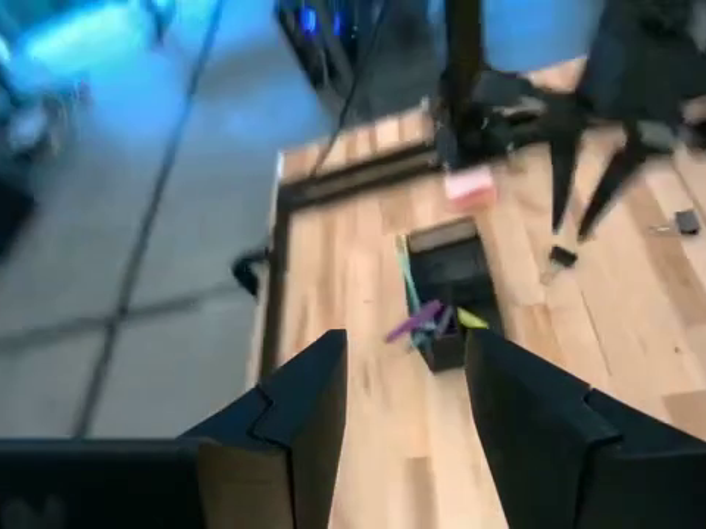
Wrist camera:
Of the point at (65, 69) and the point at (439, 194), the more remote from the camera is the point at (65, 69).
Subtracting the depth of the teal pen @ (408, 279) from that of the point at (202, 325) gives 140.2 centimetres.
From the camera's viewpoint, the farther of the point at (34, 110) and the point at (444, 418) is the point at (34, 110).
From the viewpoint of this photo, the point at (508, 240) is 70.3 centimetres away.
